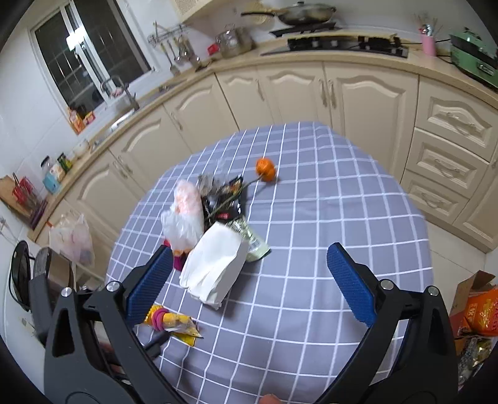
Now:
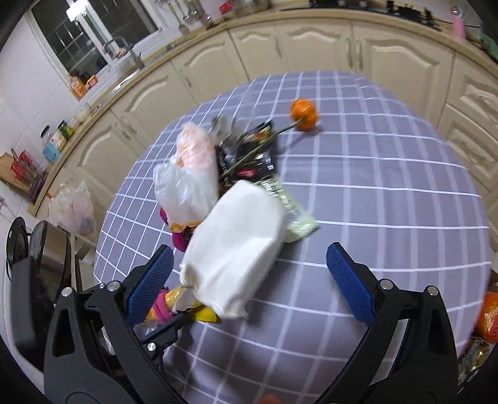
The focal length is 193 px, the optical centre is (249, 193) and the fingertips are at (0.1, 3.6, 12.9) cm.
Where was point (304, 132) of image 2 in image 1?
[267, 183]
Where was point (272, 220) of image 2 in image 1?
[234, 246]
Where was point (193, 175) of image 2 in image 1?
[187, 218]
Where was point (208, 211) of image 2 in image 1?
[196, 242]
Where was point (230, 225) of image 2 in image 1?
[209, 250]
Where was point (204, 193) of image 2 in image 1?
[194, 230]
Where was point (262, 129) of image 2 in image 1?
[235, 182]
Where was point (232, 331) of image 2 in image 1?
[214, 323]
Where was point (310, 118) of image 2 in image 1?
[269, 172]
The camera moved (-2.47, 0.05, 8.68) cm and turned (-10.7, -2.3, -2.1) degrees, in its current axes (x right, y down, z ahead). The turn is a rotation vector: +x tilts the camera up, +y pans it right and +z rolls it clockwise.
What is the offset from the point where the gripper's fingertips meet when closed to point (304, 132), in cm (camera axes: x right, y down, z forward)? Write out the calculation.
Same point in image 1: (267, 183)
Lens distortion: too large to triangulate
Depth ≈ 22.3 cm
Right of the camera ≈ 6.8 cm
Down from the camera ≈ -7.6 cm
Offset = (right, down, depth) - fingertips = (6.8, -7.6, 22.3) - (0.1, 3.6, 12.9) = (6.7, -11.2, 9.4) cm
If I closed now, would that point be between the fingertips? no
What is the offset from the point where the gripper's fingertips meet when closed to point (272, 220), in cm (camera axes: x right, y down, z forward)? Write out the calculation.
Same point in image 1: (234, 246)
Lens distortion: small
Without the rotation = (234, 246) rotated by (10.7, 2.3, 2.1) degrees = (241, 208)
Shift in x = 241 - 272 = -31 px
Pixels from centre = 241 - 249 = -8 px
Depth = (focal length * move right - pixels from centre * move ahead) / shift = (193 * (-2.47) - (-8) * 8.68) / (-31) = (-476.71 - (-69.44)) / (-31) = -407.27 / (-31) = 13.1 cm
Right of the camera = (x - centre x) * depth / focal length = (272 - 249) * 13.1 / 193 = 1.6 cm
Down from the camera = (y - centre y) * depth / focal length = (220 - 193) * 13.1 / 193 = 1.8 cm
Offset = (right, down, depth) - fingertips = (1.6, 1.8, 13.1) - (0.1, 3.6, 12.9) = (1.5, -1.8, 0.2) cm
If I closed now, would that point be between the fingertips? maybe
